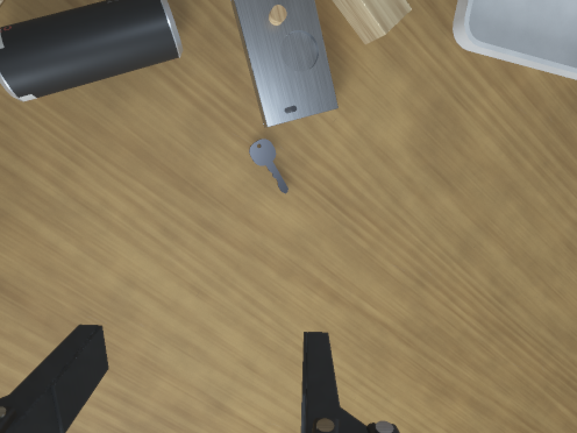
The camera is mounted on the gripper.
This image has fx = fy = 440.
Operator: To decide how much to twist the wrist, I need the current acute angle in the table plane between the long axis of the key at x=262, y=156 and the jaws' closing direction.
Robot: 59°
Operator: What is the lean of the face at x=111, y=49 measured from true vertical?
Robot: 63°
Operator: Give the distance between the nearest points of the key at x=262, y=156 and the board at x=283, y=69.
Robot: 0.010m
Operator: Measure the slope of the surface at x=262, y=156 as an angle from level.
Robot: 1°
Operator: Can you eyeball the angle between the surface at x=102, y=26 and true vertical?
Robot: 81°
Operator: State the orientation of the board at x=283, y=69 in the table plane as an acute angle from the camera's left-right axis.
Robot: 75°
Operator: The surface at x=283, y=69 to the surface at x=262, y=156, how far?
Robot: 0.081m
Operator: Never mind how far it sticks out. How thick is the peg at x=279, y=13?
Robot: 0.013m
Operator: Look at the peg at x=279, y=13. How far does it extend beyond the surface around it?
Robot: 0.013m
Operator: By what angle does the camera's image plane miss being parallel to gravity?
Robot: 74°
